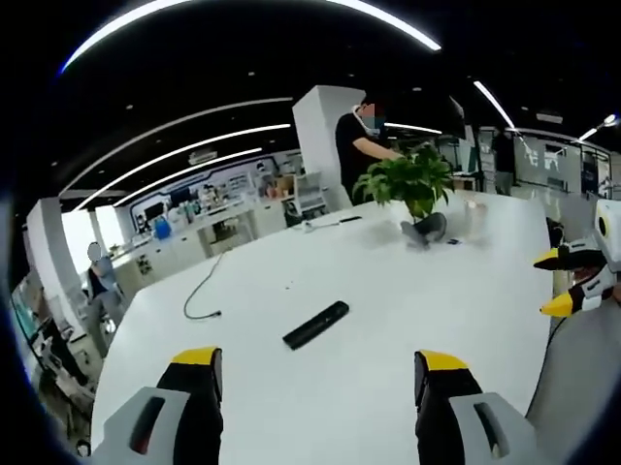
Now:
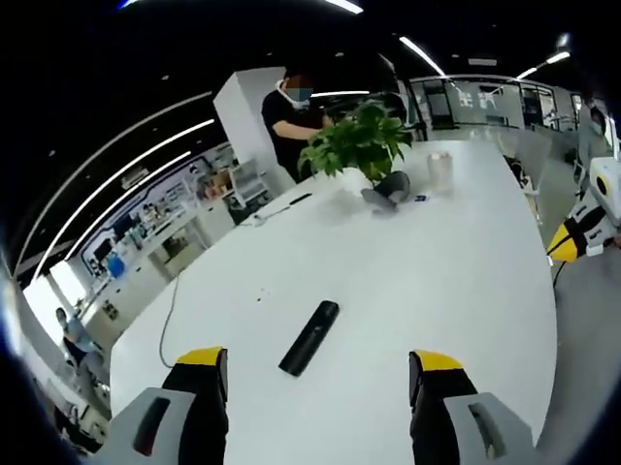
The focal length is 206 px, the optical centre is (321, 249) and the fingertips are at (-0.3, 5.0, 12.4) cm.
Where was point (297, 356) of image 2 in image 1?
[301, 335]
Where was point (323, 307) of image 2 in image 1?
[336, 306]
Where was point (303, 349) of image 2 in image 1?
[308, 331]
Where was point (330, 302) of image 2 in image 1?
[343, 303]
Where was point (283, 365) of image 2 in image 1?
[287, 338]
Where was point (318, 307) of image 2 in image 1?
[332, 305]
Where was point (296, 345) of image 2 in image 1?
[303, 327]
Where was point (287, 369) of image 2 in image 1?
[290, 342]
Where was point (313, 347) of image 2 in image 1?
[317, 332]
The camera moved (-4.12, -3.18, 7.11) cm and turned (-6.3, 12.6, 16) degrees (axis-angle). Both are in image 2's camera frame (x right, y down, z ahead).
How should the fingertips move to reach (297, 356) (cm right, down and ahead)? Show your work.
Match in image 1: (301, 335)
Lens distortion: too large to triangulate
Estimated depth ≈ 29.5 cm
Right of the camera ≈ -3.8 cm
Down from the camera ≈ 16.9 cm
Offset = (right, down, depth) - fingertips = (-3.8, 16.9, 29.5) - (-0.3, 5.0, 12.4) = (-3.5, 11.9, 17.1) cm
If I closed now, would that point be between the fingertips? no
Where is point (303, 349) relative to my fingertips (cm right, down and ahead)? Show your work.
Match in image 1: (308, 331)
Lens distortion: too large to triangulate
Estimated depth ≈ 30.3 cm
Right of the camera ≈ -2.9 cm
Down from the camera ≈ 16.0 cm
Offset = (right, down, depth) - fingertips = (-2.9, 16.0, 30.3) - (-0.3, 5.0, 12.4) = (-2.6, 11.0, 17.9) cm
If I closed now, would that point be between the fingertips? no
